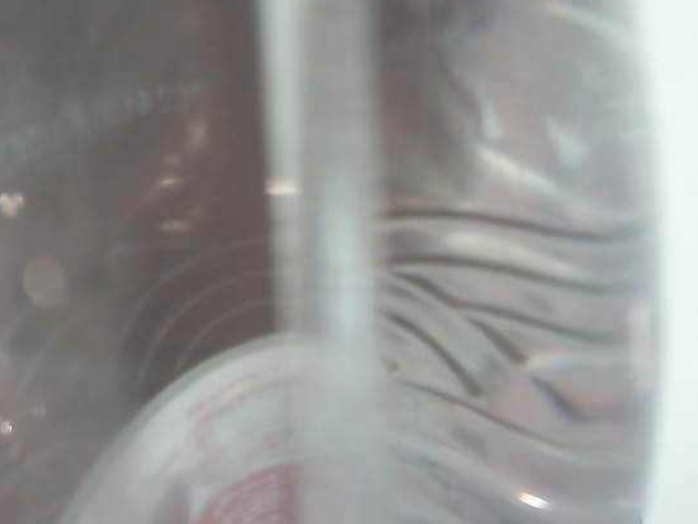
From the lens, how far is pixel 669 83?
0.628ft

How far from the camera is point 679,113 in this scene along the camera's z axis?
187 mm

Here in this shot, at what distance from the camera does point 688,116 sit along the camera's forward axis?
0.183 meters

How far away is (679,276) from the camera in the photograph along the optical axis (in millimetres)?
192

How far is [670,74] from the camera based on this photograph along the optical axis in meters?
0.190

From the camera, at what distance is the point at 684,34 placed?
18.2 centimetres
